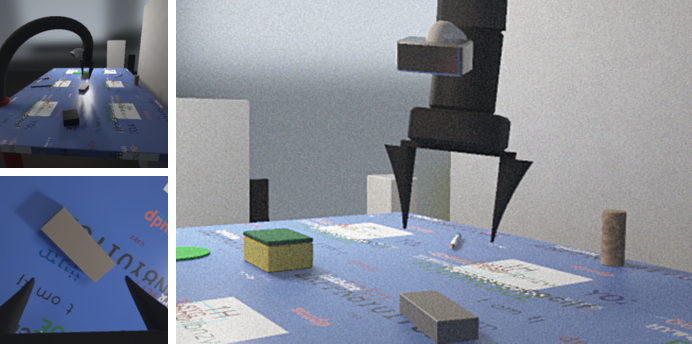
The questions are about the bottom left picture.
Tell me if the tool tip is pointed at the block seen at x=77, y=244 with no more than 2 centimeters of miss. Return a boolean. true
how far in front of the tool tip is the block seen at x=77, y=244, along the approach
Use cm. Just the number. 6.0
